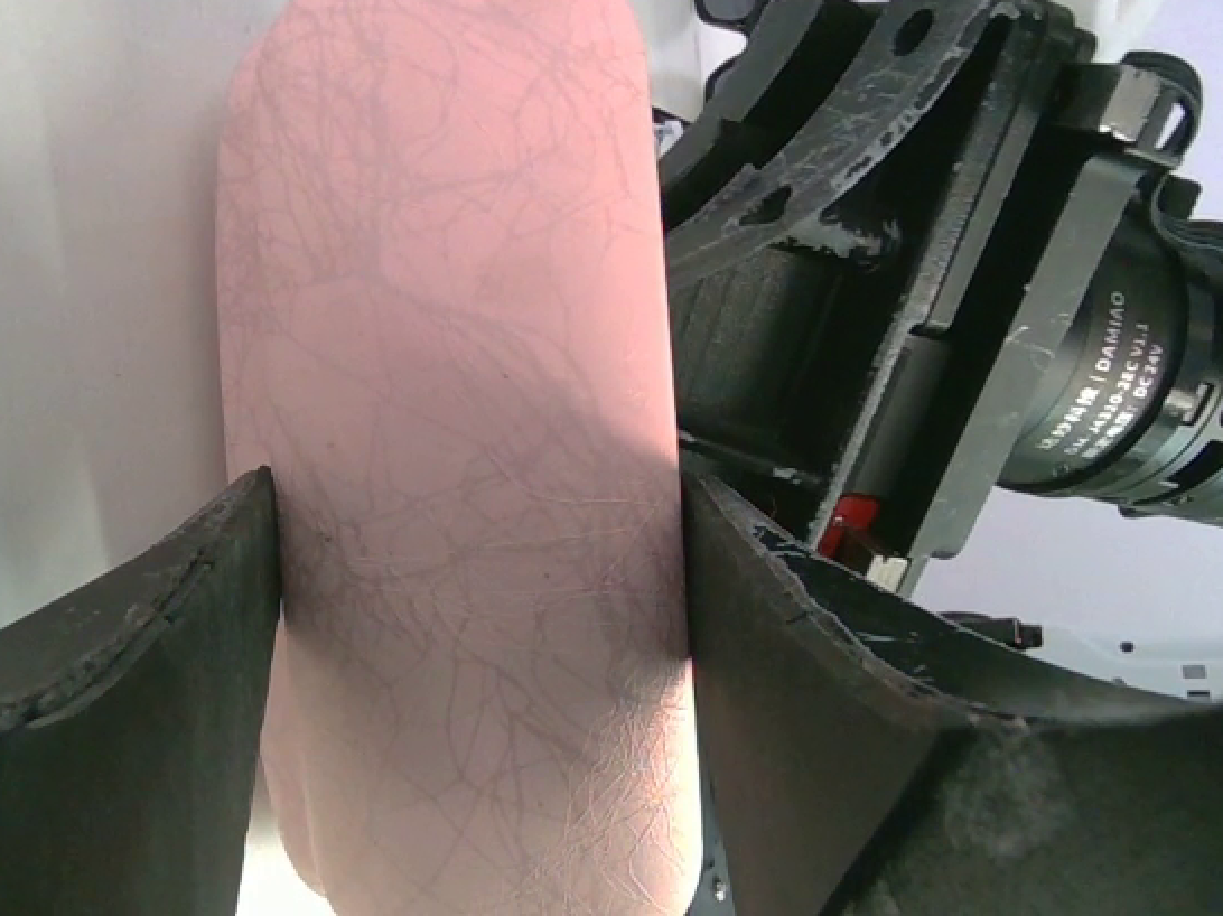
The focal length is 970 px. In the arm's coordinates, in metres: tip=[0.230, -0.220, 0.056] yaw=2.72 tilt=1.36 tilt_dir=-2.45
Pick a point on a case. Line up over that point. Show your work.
Case: pixel (460, 402)
Spot straight below the gripper: (484, 498)
Error right in the picture: about -0.019 m
Error up in the picture: about 0.012 m
Picture right, in the arm's axes = (cos(yaw), sin(yaw)) = (cos(2.72), sin(2.72)) = (-0.912, 0.409)
Picture up, in the arm's axes = (-sin(yaw), cos(yaw)) = (-0.409, -0.912)
Move = error right * picture right + error up * picture up = -0.019 * (-0.912, 0.409) + 0.012 * (-0.409, -0.912) = (0.012, -0.019) m
Target = tip + move = (0.230, -0.220) + (0.012, -0.019) = (0.242, -0.239) m
Distance to move = sqrt(0.012^2 + (-0.019)^2) = 0.022 m
Lined up to begin with (within 0.02 m)? 0.022 >= 0.02, so no
